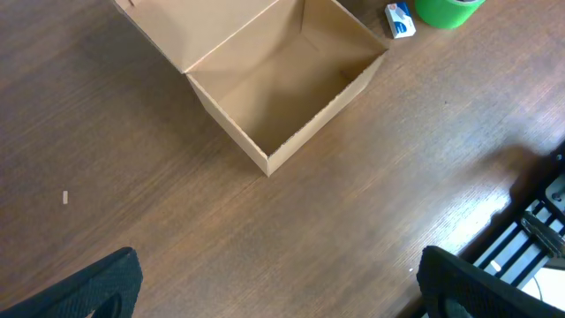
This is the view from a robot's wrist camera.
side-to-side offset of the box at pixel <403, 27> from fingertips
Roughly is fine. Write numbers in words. Right one hundred eighty-one millimetres
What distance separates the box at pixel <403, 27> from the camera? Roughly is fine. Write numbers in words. Four hundred thirty-one millimetres
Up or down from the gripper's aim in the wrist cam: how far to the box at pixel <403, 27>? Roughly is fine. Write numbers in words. Up sixty-one millimetres
